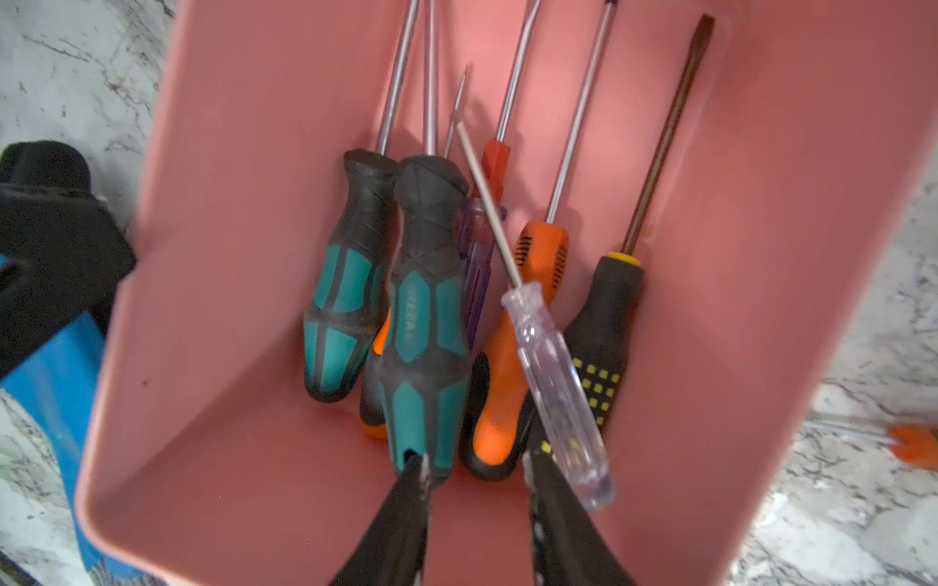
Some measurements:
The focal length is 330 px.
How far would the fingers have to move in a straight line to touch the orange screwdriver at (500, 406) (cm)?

Approximately 4.2 cm.

